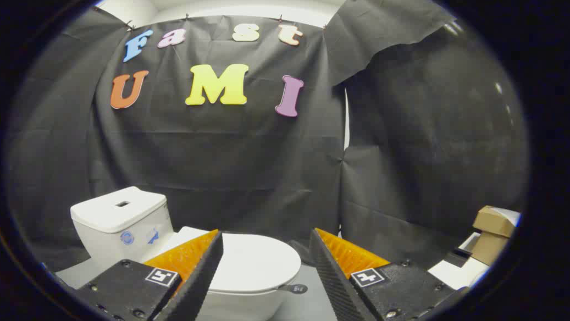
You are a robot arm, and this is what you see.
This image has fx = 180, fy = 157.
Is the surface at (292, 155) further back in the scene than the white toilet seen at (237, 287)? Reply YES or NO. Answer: YES
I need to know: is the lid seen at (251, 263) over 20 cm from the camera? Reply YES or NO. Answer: YES
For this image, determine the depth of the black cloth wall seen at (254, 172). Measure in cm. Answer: 112.1 cm from the camera.
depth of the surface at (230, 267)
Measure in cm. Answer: Approximately 41.9 cm.
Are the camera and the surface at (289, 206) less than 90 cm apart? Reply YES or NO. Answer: NO
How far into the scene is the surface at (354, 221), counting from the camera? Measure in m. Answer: Somewhere near 0.939 m.
